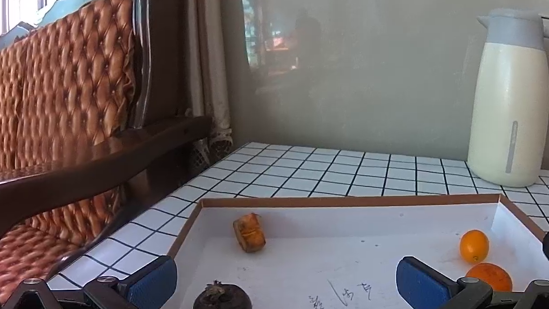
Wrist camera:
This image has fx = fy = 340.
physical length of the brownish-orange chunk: 4 centimeters.
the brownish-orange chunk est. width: 3 centimeters.
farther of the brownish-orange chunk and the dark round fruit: The brownish-orange chunk.
